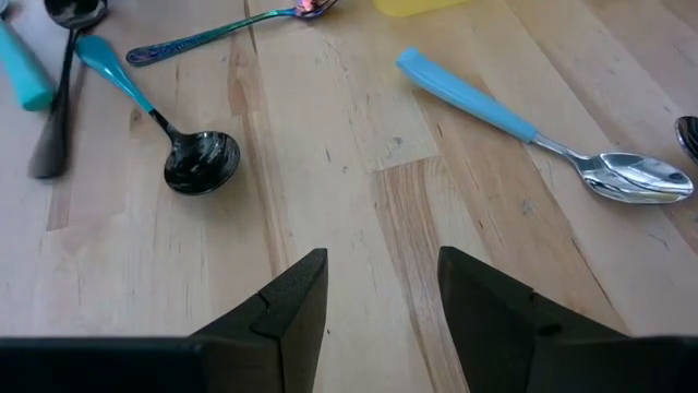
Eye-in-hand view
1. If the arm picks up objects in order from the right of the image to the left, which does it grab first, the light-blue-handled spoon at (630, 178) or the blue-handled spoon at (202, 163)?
The light-blue-handled spoon.
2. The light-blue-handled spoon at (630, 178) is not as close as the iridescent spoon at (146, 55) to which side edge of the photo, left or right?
Left.
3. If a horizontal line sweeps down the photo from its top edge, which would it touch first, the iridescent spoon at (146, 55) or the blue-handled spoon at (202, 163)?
The iridescent spoon.
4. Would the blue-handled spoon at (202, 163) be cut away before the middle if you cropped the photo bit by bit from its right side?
No.
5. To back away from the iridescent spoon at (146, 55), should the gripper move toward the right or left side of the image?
Right.
